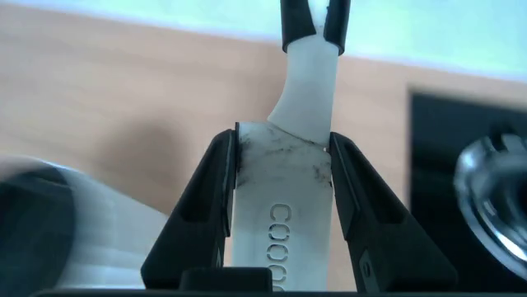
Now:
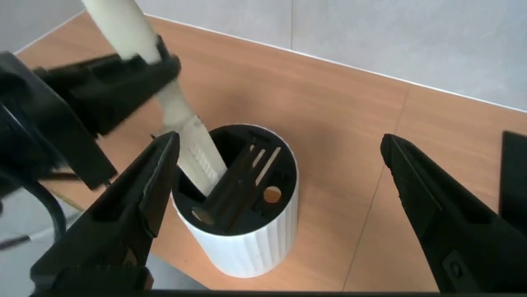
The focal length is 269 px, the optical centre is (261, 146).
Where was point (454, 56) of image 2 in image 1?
[355, 17]
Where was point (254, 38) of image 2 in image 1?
[134, 18]
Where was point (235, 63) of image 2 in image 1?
[113, 53]
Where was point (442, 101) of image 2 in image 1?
[353, 69]
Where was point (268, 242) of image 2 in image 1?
out of view
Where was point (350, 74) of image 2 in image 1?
[251, 50]
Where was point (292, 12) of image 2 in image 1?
out of view
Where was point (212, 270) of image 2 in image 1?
out of view
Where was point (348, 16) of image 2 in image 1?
out of view
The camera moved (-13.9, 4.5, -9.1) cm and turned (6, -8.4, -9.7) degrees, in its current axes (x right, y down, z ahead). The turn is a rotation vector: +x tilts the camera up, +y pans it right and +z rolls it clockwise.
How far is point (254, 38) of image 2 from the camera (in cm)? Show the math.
In image 1: (134, 18)
Lens distortion: small
With the camera's turn undone = (134, 18) rotated by (-6, 8.4, 9.7) degrees = (202, 42)
Parallax in x = 202 - 254 = -52 px
Pixels from centre = 202 - 261 = -59 px
Depth = (focal length * move right - pixels from centre * move ahead) / parallax = (269 * (-13.9) - (-59) * (-9.1)) / (-52) = (-3739.1 - 536.9) / (-52) = -4276 / (-52) = 82.2 cm
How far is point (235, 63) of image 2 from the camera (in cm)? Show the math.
In image 1: (113, 53)
Lens distortion: small
With the camera's turn undone = (113, 53) rotated by (-6, 8.4, 9.7) degrees = (178, 70)
Parallax in x = 178 - 235 = -57 px
Pixels from centre = 178 - 261 = -83 px
Depth = (focal length * move right - pixels from centre * move ahead) / parallax = (269 * (-13.9) - (-83) * (-9.1)) / (-57) = (-3739.1 - 755.3) / (-57) = -4494.4 / (-57) = 78.8 cm
